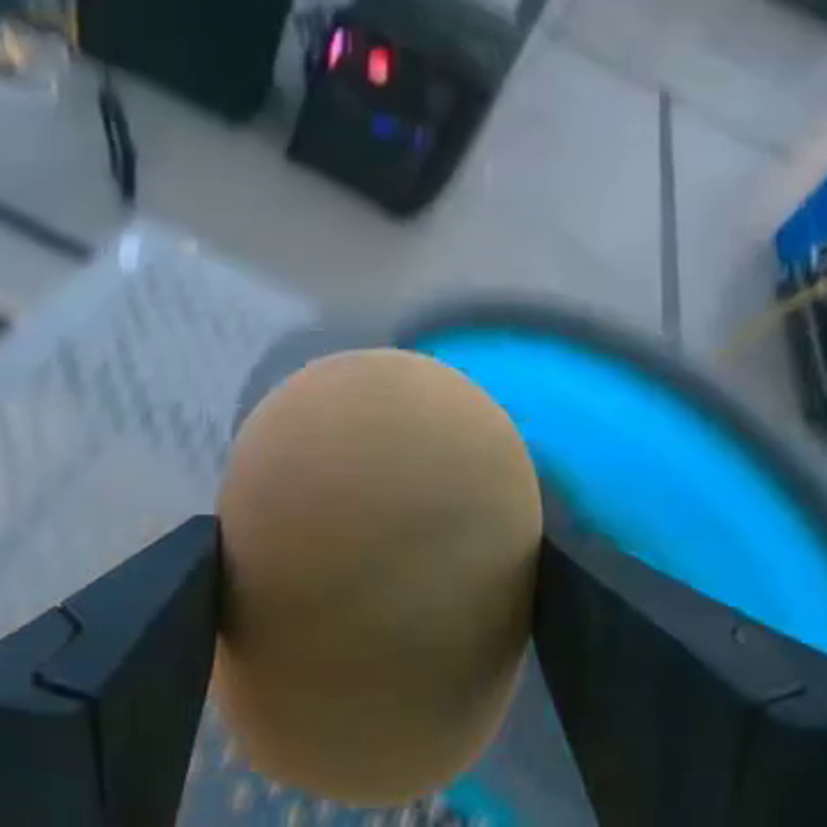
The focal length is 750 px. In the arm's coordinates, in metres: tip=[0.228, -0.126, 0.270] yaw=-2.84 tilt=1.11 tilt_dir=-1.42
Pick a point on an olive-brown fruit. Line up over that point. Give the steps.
Olive-brown fruit: at (375, 600)
Spot straight below the gripper: (390, 544)
Gap right in the picture ≈ -0.007 m
Gap up in the picture ≈ -0.016 m
Picture right, in the arm's axes = (cos(yaw), sin(yaw)) = (cos(-2.84), sin(-2.84)) = (-0.955, -0.297)
Picture up, in the arm's axes = (-sin(yaw), cos(yaw)) = (0.297, -0.955)
Move = gap right × picture right + gap up × picture up = -0.007 × (-0.955, -0.297) + (-0.016) × (0.297, -0.955) = (0.002, 0.017) m
Goal = tip + move = (0.228, -0.126) + (0.002, 0.017) = (0.230, -0.109) m
Distance to move = √(0.002² + 0.017²) = 0.017 m
Lined up already (within 0.02 m)? 0.017 < 0.02, so yes
